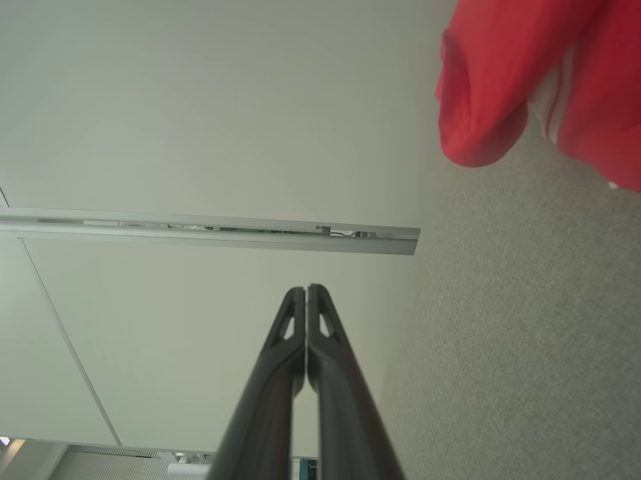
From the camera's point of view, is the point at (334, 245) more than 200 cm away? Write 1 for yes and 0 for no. 0
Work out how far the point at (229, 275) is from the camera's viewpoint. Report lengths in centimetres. ~85.3 cm
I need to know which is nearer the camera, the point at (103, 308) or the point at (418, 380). The point at (418, 380)
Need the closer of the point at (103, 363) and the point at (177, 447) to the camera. The point at (103, 363)
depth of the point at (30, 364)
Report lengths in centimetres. ~100.0 cm
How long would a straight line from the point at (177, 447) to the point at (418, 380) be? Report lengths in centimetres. ~121.1 cm
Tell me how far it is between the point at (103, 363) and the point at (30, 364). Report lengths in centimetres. ~26.6 cm
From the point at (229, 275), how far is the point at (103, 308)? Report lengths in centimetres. ~40.3 cm
